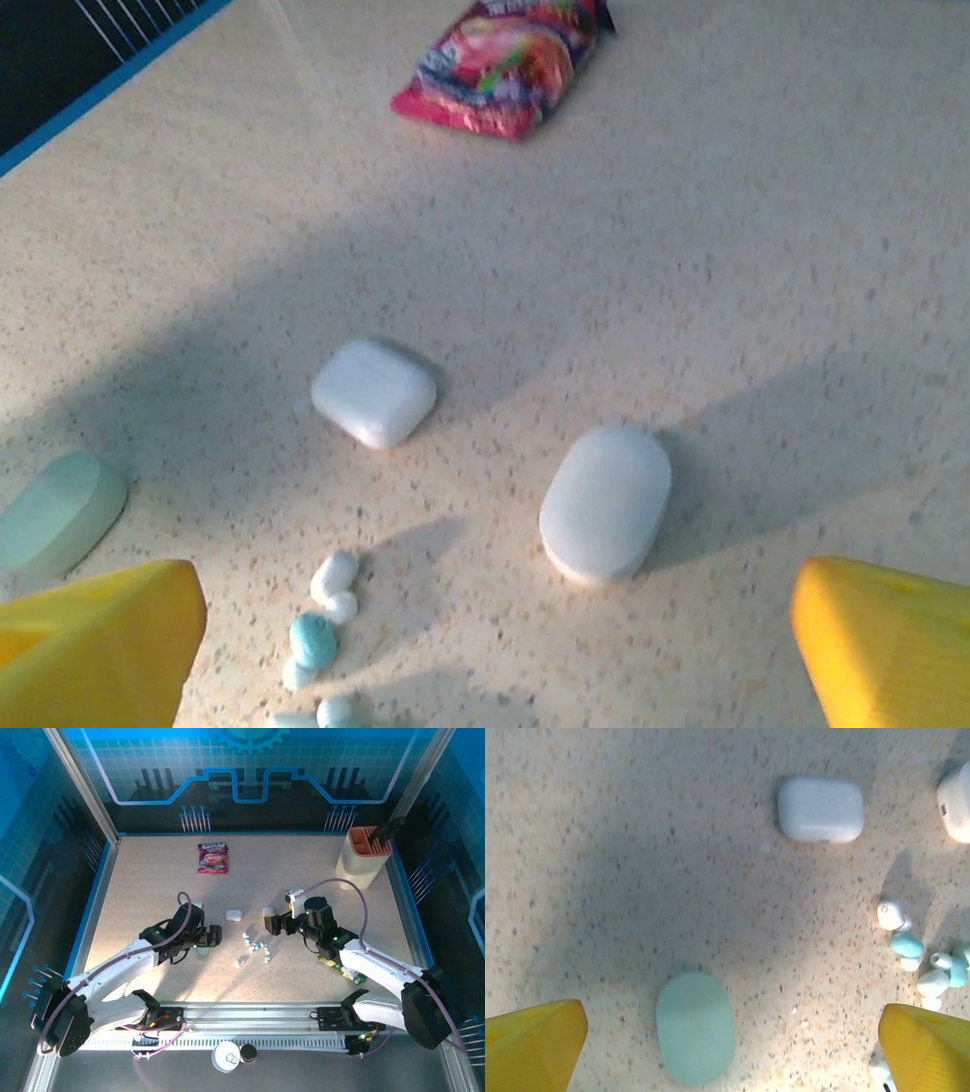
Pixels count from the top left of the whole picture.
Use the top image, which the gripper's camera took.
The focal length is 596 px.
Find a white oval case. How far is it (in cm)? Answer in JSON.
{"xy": [606, 501], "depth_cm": 21.2}
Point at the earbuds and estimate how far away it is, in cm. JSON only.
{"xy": [314, 643], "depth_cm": 22.1}
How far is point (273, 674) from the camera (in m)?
0.23
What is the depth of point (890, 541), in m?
0.21
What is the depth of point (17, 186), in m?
0.52
